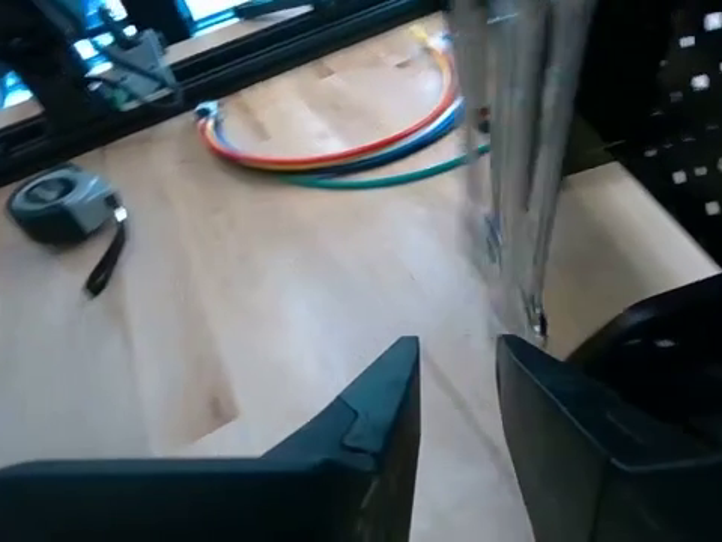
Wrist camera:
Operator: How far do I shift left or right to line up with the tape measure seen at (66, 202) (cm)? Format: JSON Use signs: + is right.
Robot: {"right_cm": -25}
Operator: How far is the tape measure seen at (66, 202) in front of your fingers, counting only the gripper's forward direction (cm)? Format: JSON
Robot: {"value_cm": 23}
